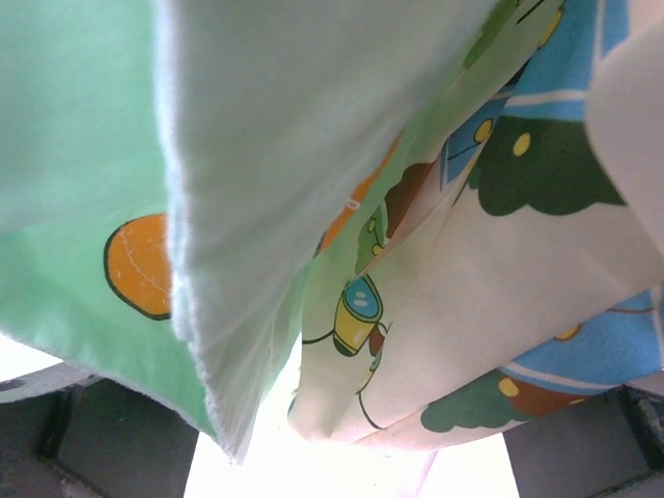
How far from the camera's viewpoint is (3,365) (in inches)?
8.08

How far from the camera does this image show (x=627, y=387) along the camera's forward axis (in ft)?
0.229

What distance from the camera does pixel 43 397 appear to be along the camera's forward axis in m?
0.068

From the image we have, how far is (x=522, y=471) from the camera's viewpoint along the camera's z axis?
0.110m

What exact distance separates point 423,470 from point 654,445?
0.568ft

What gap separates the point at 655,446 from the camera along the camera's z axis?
0.061 metres

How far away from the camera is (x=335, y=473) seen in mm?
210

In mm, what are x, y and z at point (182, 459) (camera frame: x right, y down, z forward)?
(-39, 54, 117)

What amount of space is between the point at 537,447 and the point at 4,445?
0.332 ft

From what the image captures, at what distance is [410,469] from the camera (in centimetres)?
21.4

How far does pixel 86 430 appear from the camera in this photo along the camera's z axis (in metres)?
0.077

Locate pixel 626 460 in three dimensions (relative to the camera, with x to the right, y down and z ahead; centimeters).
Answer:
(4.6, 3.3, 6.7)

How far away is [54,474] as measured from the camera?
0.069 meters

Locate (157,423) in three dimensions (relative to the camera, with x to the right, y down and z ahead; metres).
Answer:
(-0.039, 0.040, 0.103)

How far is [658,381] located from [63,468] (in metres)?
0.098
